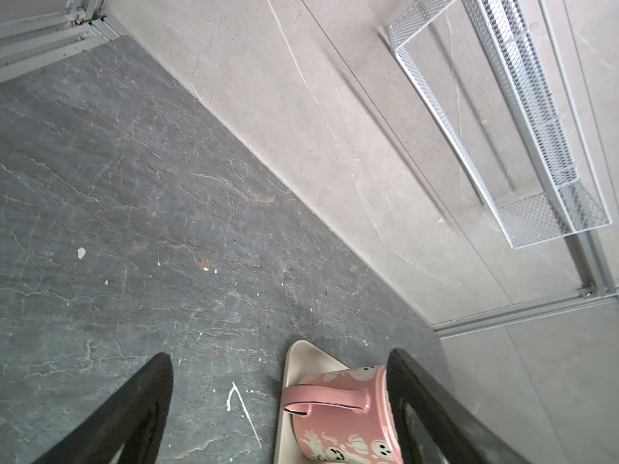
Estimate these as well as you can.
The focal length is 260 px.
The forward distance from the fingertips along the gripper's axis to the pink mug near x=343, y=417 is 96 millimetres.
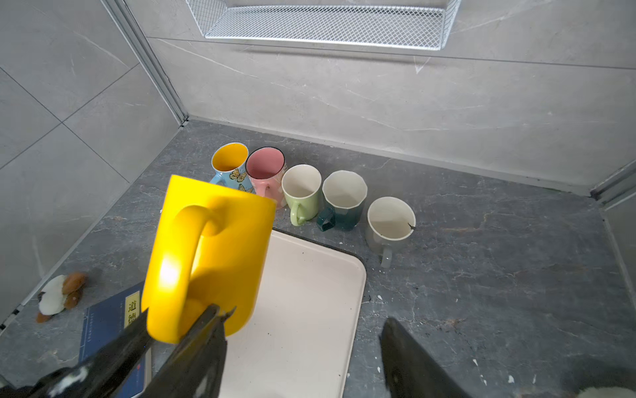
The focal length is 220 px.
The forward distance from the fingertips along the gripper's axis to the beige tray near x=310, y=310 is 226 millimetres.
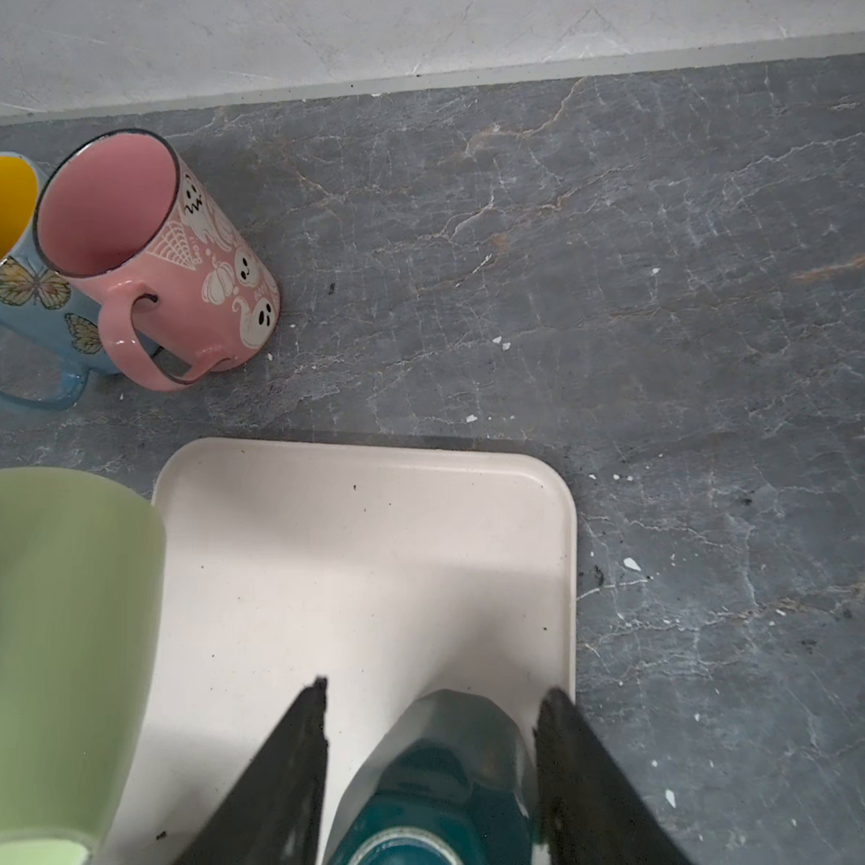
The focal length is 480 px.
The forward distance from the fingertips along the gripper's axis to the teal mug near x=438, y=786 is 37 millimetres.
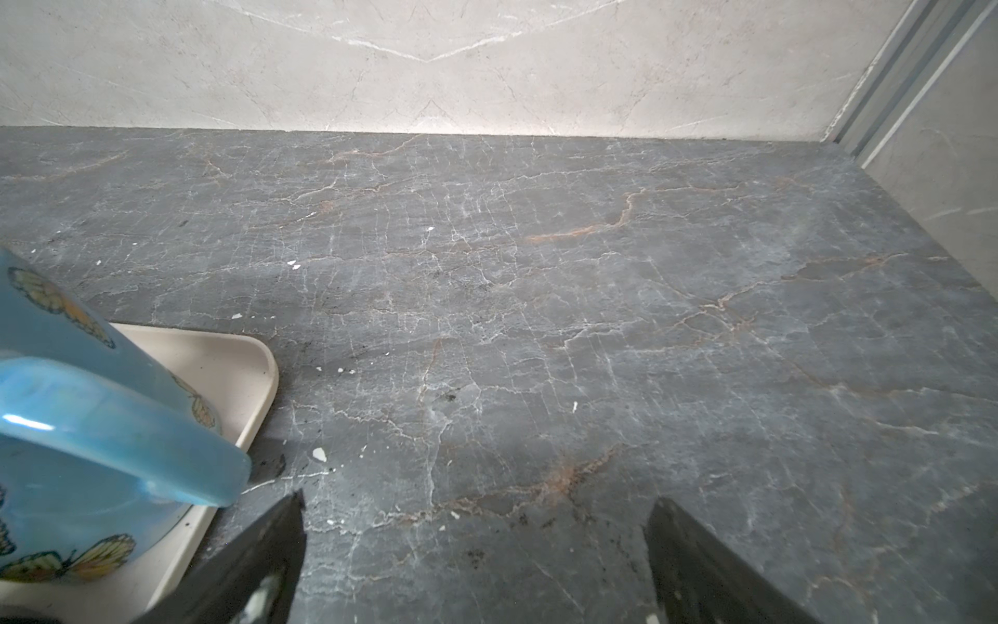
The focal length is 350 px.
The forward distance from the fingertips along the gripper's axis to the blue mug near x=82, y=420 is 8 millimetres.
